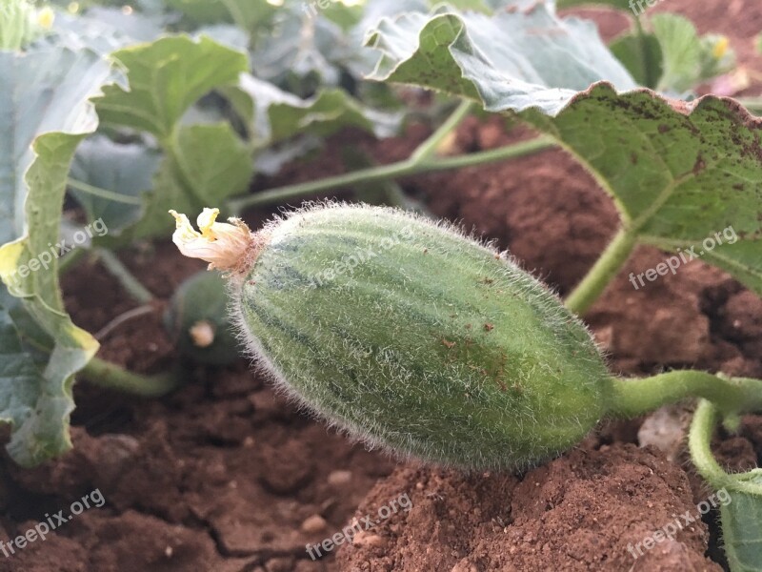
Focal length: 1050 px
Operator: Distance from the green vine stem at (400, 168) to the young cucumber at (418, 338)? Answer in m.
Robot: ~0.13 m
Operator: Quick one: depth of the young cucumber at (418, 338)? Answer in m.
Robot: 0.18 m, roughly.
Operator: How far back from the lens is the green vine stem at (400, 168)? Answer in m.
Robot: It's roughly 0.30 m from the lens.
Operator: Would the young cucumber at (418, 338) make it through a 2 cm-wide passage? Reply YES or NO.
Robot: NO.
